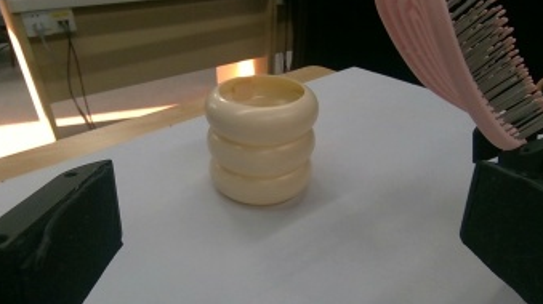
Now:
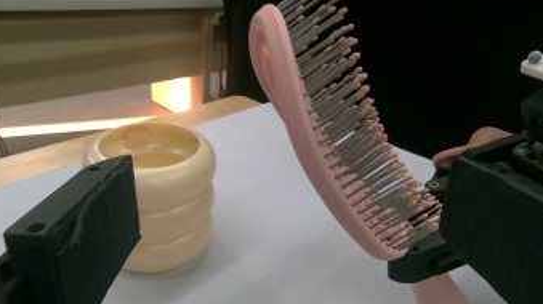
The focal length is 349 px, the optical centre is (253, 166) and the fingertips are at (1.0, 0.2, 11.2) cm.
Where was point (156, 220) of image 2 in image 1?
[263, 155]
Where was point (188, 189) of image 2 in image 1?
[293, 129]
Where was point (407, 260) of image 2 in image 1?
[519, 160]
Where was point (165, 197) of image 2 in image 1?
[273, 134]
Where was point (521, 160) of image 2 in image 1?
out of view
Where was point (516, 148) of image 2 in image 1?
out of view
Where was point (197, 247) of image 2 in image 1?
[298, 186]
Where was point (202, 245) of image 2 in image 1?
[302, 185]
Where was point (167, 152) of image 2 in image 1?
[271, 102]
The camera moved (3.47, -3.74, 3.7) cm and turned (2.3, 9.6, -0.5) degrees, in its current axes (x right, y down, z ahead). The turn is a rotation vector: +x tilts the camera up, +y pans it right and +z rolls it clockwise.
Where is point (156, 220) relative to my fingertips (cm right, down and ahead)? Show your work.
In image 1: (263, 155)
Lens distortion: small
With the camera's turn undone = (263, 155) rotated by (-2.3, -9.6, 0.5) degrees = (204, 169)
Shift in y = 169 - 220 = -51 px
Pixels from centre = 169 - 166 = 3 px
Depth = (focal length · move down - pixels from centre · move ahead) / shift = (349 · (-3.74) - 3 · 3.7) / (-51) = (-1305.26 - 11.1) / (-51) = -1316.36 / (-51) = 25.8 cm
Right of the camera = (x - centre x) · depth / focal length = (156 - 253) · 25.8 / 349 = -7.2 cm
Down from the camera = (y - centre y) · depth / focal length = (220 - 166) · 25.8 / 349 = 4.0 cm
From the fingertips = (right, down, depth) - fingertips = (-7.2, 4.0, 25.8) - (1.0, 0.2, 11.2) = (-8.2, 3.8, 14.6) cm
If I closed now, would that point be between the fingertips? no
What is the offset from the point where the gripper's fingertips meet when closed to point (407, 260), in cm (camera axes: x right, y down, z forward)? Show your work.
In image 1: (519, 160)
Lens distortion: small
With the camera's turn undone = (519, 160) rotated by (-2.3, -9.6, 0.5) degrees = (436, 176)
Shift in y = 176 - 260 = -84 px
Pixels from centre = 176 - 166 = 10 px
Depth = (focal length · move down - pixels from centre · move ahead) / shift = (349 · (-3.74) - 10 · 3.7) / (-84) = (-1305.26 - 37) / (-84) = -1342.26 / (-84) = 16.0 cm
Right of the camera = (x - centre x) · depth / focal length = (407 - 253) · 16.0 / 349 = 7.1 cm
Down from the camera = (y - centre y) · depth / focal length = (260 - 166) · 16.0 / 349 = 4.3 cm
From the fingertips = (right, down, depth) - fingertips = (7.1, 4.3, 16.0) - (1.0, 0.2, 11.2) = (6.1, 4.1, 4.8) cm
If I closed now, would that point be between the fingertips? no
